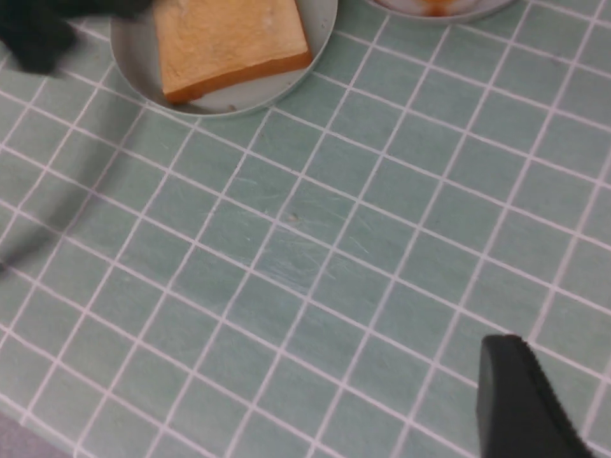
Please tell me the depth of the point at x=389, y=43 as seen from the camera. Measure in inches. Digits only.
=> 17.9
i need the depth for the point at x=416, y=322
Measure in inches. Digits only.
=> 15.1
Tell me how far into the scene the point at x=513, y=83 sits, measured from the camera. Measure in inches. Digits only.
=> 16.6
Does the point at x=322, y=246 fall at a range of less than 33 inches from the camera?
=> yep
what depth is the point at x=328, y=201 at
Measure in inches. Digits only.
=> 16.7
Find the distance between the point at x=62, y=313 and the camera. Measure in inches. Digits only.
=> 17.5
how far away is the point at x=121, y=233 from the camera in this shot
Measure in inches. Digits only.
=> 17.9
